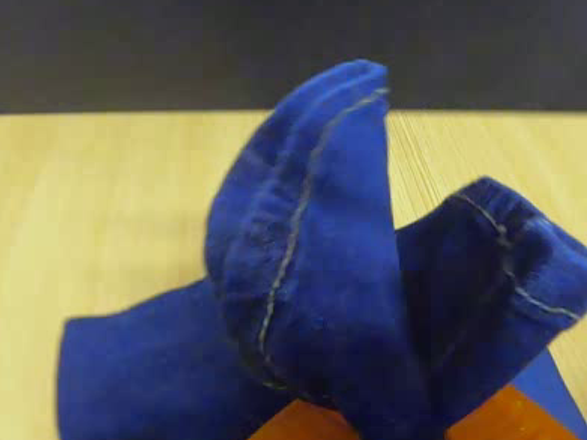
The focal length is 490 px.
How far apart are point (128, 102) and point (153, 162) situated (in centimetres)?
9.3

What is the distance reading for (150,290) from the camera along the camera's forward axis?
321 mm

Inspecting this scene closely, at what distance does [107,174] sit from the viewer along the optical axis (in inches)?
15.27

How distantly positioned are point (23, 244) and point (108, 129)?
150mm

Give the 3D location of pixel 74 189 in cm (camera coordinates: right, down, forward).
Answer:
(-18.6, -2.1, 37.4)

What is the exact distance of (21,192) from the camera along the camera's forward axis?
367 mm

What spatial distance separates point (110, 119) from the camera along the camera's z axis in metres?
0.43

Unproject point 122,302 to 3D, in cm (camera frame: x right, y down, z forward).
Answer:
(-11.9, 6.6, 31.4)

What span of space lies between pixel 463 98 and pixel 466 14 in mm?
120

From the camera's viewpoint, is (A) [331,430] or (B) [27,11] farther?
(B) [27,11]

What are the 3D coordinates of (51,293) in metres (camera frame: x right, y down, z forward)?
(-0.176, 0.065, 0.313)

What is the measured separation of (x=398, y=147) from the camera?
42.1 centimetres

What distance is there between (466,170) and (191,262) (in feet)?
0.82

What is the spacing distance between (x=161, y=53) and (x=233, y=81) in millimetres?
74

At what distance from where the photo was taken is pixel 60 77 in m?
0.41

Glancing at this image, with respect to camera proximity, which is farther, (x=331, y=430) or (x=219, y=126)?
(x=219, y=126)

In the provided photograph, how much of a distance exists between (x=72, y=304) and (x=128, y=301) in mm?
43

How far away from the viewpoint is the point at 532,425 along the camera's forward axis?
9.3cm

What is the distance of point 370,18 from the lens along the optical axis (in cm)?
35.9

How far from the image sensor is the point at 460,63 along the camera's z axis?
1.333 feet
